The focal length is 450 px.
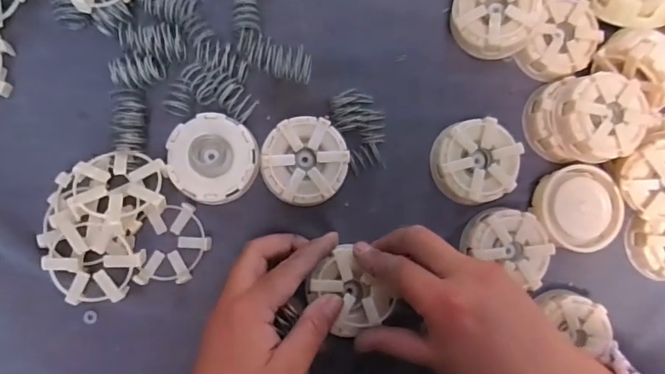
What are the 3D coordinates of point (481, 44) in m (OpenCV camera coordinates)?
(0.115, -0.110, 0.346)

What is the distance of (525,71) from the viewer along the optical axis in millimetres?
375

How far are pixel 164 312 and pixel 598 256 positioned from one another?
13.85 inches

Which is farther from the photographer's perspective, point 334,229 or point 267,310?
point 334,229

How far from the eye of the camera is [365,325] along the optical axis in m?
0.322

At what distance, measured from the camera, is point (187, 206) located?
13.37 inches

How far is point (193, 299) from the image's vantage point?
0.341 metres

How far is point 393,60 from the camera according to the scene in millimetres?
361

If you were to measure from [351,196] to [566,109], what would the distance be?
0.175 m

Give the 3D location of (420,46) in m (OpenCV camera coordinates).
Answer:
(0.071, -0.113, 0.362)

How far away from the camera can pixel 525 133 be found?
0.375m

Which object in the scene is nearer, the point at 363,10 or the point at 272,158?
the point at 272,158

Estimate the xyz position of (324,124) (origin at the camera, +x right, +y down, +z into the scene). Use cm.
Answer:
(-0.6, -4.7, 33.4)

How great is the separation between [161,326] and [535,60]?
1.169ft

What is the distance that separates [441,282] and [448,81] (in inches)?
6.91

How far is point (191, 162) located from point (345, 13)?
0.171 m

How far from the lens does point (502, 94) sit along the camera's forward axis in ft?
1.235

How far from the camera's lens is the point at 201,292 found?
1.123 ft

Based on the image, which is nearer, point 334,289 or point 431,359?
point 431,359

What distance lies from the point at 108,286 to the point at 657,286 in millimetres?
437

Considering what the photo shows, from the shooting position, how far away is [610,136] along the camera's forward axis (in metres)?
0.331
